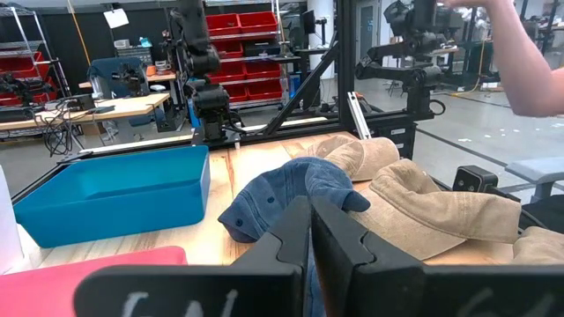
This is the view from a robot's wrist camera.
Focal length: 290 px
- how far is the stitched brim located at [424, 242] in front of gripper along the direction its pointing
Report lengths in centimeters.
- 18.1 centimeters
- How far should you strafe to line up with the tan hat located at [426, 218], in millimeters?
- Right: 157 millimeters
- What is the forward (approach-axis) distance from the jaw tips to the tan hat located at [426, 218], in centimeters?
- 19.6 centimeters
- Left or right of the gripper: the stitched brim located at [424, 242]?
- Right
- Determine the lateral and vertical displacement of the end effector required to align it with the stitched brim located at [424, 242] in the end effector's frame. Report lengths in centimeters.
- Right: 15.2 centimeters / down: 14.5 centimeters
